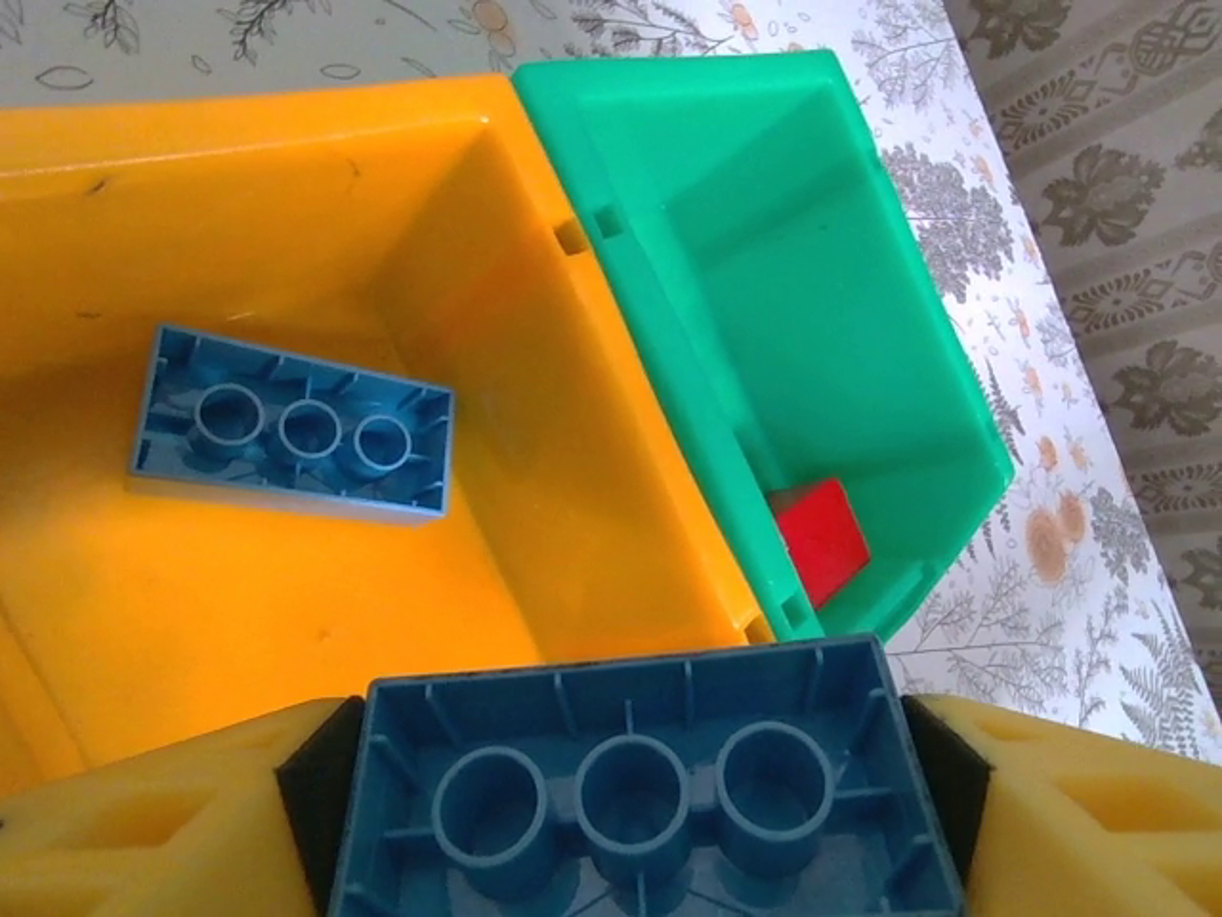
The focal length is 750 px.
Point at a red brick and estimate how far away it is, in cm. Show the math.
Pixel: (823, 539)
Opposite edges: (803, 488), (844, 587)
Size in pixels = √((844 - 803)² + (587 - 488)²) = 107 px
Real size ≈ 3.4 cm
Depth = focal length × real size / size in pixels = 750 × 3.4 / 107 = 23.8 cm
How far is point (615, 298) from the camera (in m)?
0.150
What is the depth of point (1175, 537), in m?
0.526
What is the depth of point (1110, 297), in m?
0.510
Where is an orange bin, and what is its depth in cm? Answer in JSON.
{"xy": [382, 191], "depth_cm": 14.5}
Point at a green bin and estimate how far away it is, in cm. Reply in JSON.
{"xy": [802, 287], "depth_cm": 24.2}
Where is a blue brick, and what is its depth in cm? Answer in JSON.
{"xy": [293, 425], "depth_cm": 16.2}
